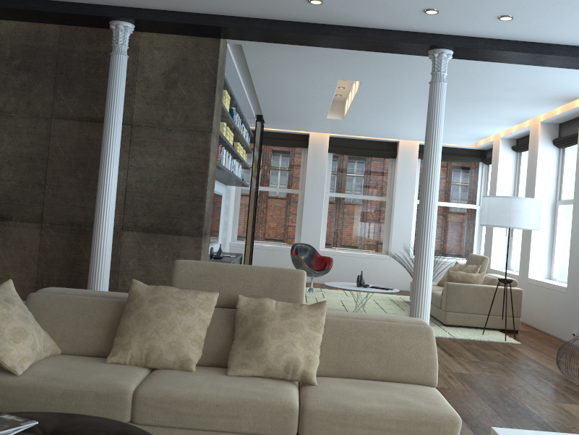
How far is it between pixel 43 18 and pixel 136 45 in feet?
2.85

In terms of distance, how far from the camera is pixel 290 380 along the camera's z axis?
344 cm

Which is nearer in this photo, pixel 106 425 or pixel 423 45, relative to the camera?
pixel 106 425

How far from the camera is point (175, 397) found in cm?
305

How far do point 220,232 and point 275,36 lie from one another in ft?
18.5

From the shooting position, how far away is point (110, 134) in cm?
582

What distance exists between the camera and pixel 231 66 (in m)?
7.66

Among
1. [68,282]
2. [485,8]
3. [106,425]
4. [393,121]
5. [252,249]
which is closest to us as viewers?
[106,425]

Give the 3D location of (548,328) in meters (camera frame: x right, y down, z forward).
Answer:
(3.48, 1.50, 8.61)

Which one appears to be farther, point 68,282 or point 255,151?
point 255,151

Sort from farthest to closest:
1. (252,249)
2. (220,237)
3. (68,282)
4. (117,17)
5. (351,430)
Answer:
(252,249) → (220,237) → (68,282) → (117,17) → (351,430)

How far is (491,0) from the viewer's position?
4.75m

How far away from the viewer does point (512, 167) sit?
1133cm

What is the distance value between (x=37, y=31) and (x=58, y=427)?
4689mm

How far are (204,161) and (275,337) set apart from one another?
9.90 ft

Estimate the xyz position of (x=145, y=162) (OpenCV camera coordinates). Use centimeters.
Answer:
(-137, -52, 612)

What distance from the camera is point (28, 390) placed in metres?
3.04

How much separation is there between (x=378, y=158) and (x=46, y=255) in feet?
27.6

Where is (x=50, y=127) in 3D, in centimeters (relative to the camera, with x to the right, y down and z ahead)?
(-228, -86, 613)

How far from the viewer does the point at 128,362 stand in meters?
3.43

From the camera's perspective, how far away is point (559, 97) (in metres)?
7.74

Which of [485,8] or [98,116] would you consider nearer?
[485,8]

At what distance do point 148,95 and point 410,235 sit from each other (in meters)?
7.89
